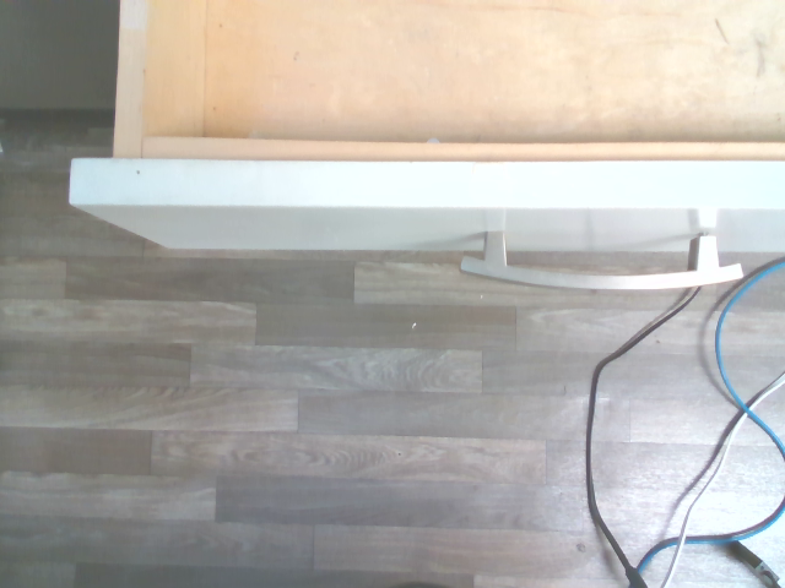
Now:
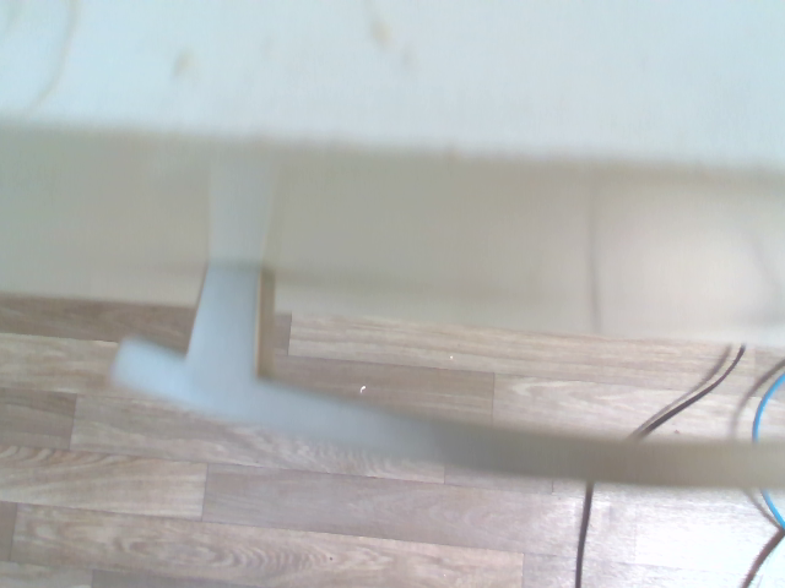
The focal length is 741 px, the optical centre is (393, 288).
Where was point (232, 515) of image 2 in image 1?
[321, 427]
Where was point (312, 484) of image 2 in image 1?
[380, 400]
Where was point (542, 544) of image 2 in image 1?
[559, 432]
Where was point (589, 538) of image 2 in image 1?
[595, 425]
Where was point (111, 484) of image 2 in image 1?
[224, 410]
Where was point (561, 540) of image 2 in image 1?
[573, 429]
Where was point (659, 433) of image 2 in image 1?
[644, 343]
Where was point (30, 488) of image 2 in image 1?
[161, 418]
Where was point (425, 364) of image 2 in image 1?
[461, 303]
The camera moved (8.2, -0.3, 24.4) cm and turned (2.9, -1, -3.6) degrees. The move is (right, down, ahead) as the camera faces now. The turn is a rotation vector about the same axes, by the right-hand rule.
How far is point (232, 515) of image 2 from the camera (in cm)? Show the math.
In image 1: (321, 427)
Lens distortion: small
Corrected for the turn = (321, 427) rotated by (-2.9, 1, 3.6) degrees = (323, 461)
Shift in x = 323 - 232 = 91 px
Pixels from centre = 323 - 393 = -70 px
Depth = (focal length * move right - pixels from centre * move ahead) / shift = (741 * 8.2 - (-70) * 24.4) / 91 = (6076.2 - (-1708)) / 91 = 7784.2 / 91 = 85.5 cm
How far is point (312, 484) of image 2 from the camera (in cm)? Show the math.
In image 1: (380, 400)
Lens distortion: small
Corrected for the turn = (380, 400) rotated by (-2.9, 1, 3.6) degrees = (385, 438)
Shift in x = 385 - 312 = 73 px
Pixels from centre = 385 - 393 = -8 px
Depth = (focal length * move right - pixels from centre * move ahead) / shift = (741 * 8.2 - (-8) * 24.4) / 73 = (6076.2 - (-195.2)) / 73 = 6271.4 / 73 = 85.9 cm
